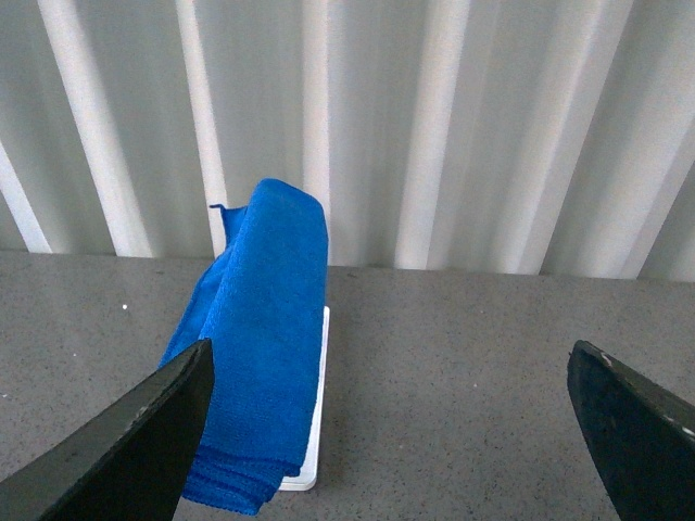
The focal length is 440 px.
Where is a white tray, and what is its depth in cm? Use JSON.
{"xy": [300, 485], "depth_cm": 36.4}
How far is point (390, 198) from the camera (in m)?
0.650
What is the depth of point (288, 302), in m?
0.348
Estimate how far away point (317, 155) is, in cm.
58.3
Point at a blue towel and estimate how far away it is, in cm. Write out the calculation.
Location: (256, 301)
Edge pixels: (171, 339), (320, 351)
Span in the image = √((320 - 171)² + (351 - 339)²) = 149 px
True span ≈ 10.7 cm
Depth = focal length · true span / span in the image = 440 · 10.7 / 149 = 31.6 cm
